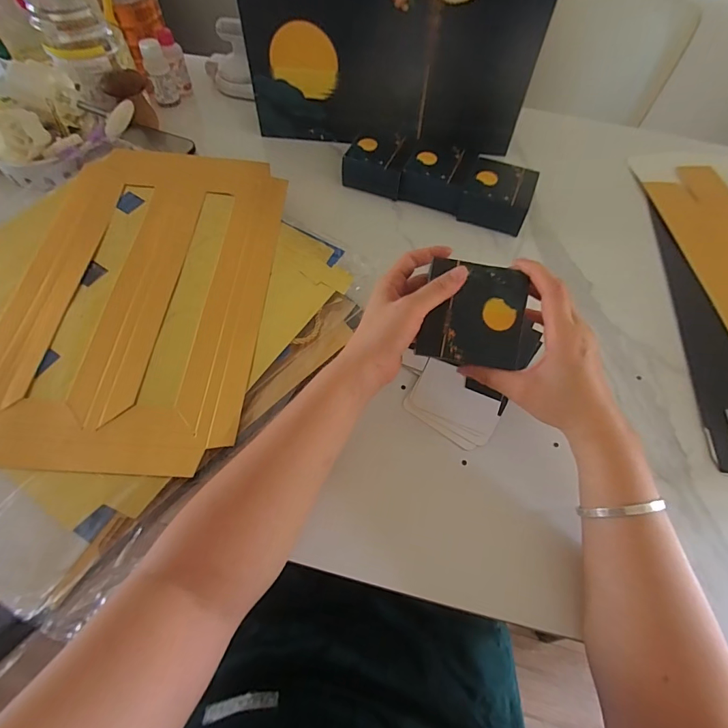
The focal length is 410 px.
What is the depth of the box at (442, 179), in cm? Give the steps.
Edge pixels: (401, 173), (462, 190)
Actual size ≈ 8.8 cm
Size in the image = √((462 - 401)² + (190 - 173)²) = 63 px
Distance from the camera = focal length · actual size / size in the image = 410 · 8.8 / 63 = 57.3 cm
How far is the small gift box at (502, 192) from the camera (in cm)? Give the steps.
Edge pixels: (462, 183), (531, 203)
Actual size ≈ 9.6 cm
Size in the image = √((531 - 462)² + (203 - 183)²) = 72 px
Distance from the camera = focal length · actual size / size in the image = 410 · 9.6 / 72 = 54.7 cm
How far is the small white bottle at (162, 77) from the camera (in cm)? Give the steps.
Edge pixels: (147, 38), (171, 106)
Actual size ≈ 11.1 cm
Size in the image = √((171 - 147)² + (106 - 38)²) = 72 px
Distance from the camera = focal length · actual size / size in the image = 410 · 11.1 / 72 = 63.2 cm
